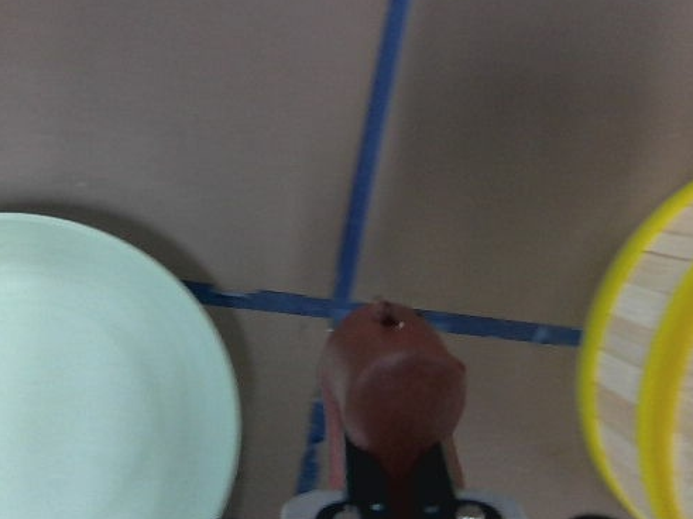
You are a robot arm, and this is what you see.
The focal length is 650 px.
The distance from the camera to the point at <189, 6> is 273 mm.
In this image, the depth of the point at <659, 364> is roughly 267 mm.
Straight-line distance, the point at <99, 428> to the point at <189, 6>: 186 mm.
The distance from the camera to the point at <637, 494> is 289 mm.
